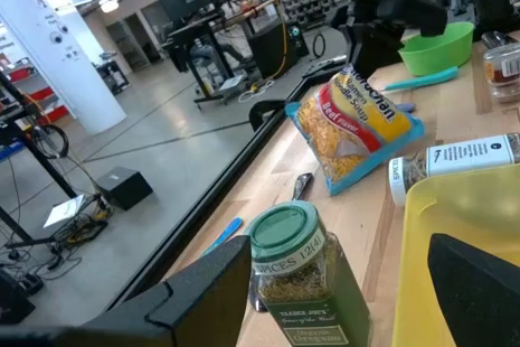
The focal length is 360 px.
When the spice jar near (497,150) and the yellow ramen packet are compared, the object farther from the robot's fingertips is the yellow ramen packet.
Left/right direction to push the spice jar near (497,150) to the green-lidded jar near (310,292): left.
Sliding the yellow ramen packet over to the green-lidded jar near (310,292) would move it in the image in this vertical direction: down.
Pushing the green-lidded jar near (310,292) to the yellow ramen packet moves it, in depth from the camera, farther
